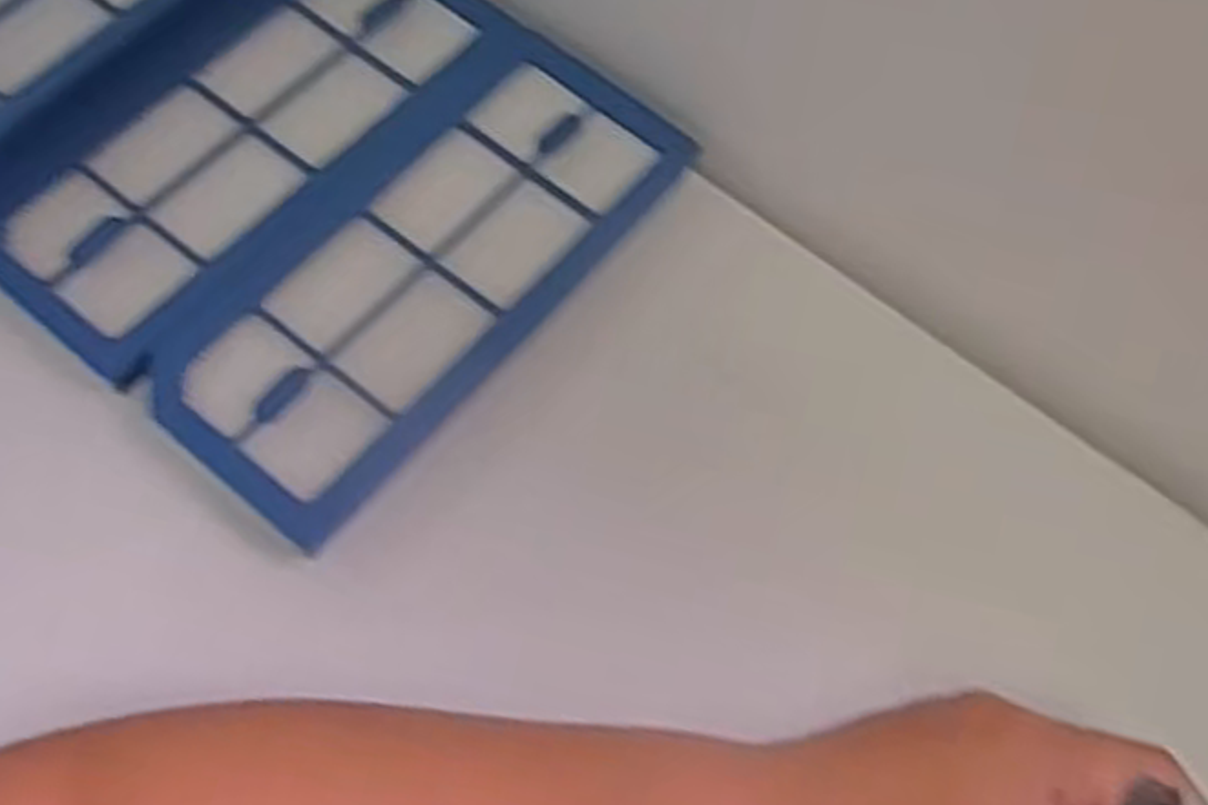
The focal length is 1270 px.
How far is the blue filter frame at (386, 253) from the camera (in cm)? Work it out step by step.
Edge pixels: (211, 479), (609, 81)
Physical span ~ 19.6 cm
Span in the image = sqrt((609 - 211)**2 + (479 - 81)**2) = 563 px
Depth = focal length * physical span / span in the image = 1270 * 19.6 / 563 = 44.2 cm
